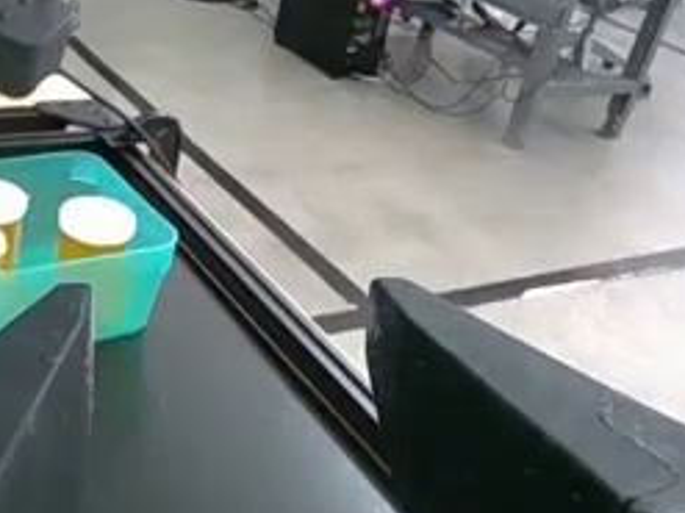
Measured in 3D, the distance from pixel x=636, y=156 to pixel x=467, y=275 is 1.4m.
Comparing how far pixel x=636, y=156 and pixel x=467, y=275 are from the camera, the farther is pixel x=636, y=156.
The depth of pixel x=420, y=45 is 3.7m.
Pixel x=306, y=195 appears at a camera distance of 2.6m.
As the crow flies, pixel x=306, y=195 to pixel x=420, y=45 is 1.3m.
